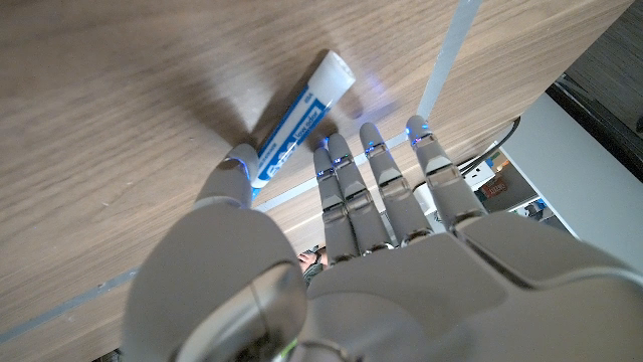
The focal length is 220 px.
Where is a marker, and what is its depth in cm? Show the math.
Position in the image: (332, 80)
Opposite edges: (284, 116), (306, 136)
Span in the image = sqrt((306 - 284)**2 + (136 - 116)**2) = 30 px
Real span ~ 1.7 cm
Distance from the camera = focal length * real span / span in the image = 220 * 1.7 / 30 = 12.5 cm
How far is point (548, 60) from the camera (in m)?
0.239
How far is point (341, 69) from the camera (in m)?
0.112
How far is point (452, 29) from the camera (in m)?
0.140
